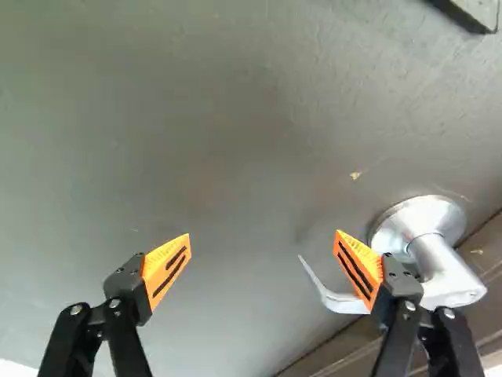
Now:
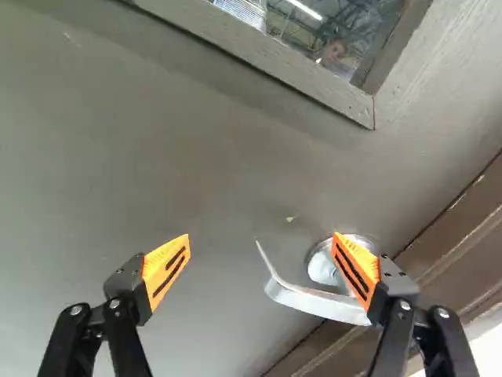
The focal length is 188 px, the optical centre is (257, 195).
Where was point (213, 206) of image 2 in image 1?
[259, 159]
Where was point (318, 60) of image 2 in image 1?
out of view
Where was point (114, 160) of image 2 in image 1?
[140, 100]
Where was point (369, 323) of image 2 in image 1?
[467, 304]
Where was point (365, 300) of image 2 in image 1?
on the gripper
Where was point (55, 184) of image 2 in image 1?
[75, 138]
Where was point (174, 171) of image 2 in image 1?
[212, 112]
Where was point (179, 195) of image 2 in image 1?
[218, 146]
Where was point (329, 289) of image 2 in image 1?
hidden
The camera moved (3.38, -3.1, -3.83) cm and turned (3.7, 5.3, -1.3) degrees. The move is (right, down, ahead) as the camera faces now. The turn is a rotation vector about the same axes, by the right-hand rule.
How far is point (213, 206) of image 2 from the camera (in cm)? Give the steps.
Same point in image 1: (259, 159)
Lens distortion: small
Corrected for the turn = (259, 159) rotated by (-3.7, -5.3, 1.3) degrees = (242, 171)
Parallax in y = 171 - 206 = -35 px
Pixels from centre = 171 - 195 = -24 px
Depth = (focal length × move down - pixels from centre × move ahead) / parallax = (188 × (-3.1) - (-24) × (-3.83)) / (-35) = (-582.8 - 91.92) / (-35) = -674.72 / (-35) = 19.3 cm
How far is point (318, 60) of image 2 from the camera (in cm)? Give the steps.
Same point in image 1: out of view, so can't triangulate
Depth ≈ 14.5 cm
